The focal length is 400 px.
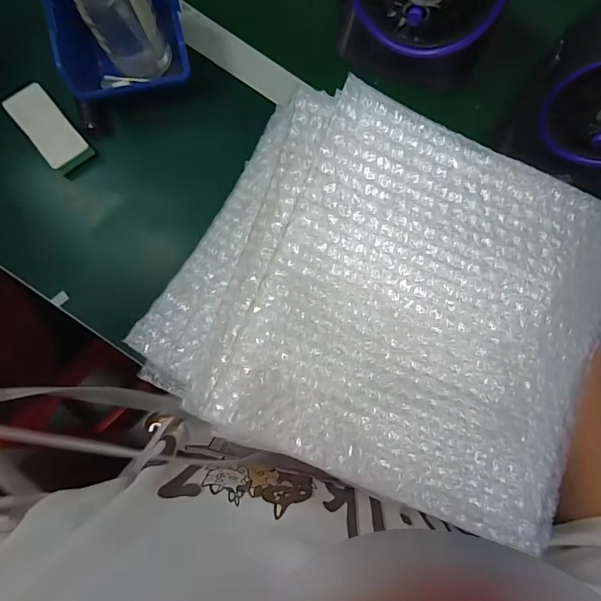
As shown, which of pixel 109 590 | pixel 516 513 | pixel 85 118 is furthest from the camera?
pixel 85 118

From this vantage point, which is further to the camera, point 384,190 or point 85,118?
point 85,118

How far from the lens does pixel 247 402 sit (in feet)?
0.930

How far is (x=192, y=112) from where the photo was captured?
454mm

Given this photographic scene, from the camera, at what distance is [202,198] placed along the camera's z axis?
0.453 metres

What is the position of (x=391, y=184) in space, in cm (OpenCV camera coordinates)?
(6.7, -8.4, 28.7)

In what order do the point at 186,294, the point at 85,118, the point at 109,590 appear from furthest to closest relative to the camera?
1. the point at 85,118
2. the point at 186,294
3. the point at 109,590

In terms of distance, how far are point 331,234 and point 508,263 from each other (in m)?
0.132

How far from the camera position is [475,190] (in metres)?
0.280

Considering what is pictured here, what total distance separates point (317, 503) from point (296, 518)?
0.087ft

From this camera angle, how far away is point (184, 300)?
0.335 metres

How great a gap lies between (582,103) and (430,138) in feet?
0.558

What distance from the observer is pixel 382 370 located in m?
0.287

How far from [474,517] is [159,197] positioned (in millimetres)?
415

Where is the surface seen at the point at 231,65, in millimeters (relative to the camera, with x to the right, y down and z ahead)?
(-71, -254, 452)

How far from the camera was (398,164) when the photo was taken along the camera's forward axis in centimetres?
28.5

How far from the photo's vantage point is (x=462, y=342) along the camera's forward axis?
286mm

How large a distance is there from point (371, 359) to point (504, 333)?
0.335 feet

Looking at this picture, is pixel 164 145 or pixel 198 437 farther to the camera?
pixel 164 145

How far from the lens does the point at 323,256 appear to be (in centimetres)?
29.3

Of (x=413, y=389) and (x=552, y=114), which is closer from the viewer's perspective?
(x=413, y=389)

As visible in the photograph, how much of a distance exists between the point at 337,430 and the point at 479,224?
0.181 m

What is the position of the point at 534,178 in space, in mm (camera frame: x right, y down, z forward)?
(168, -87, 272)
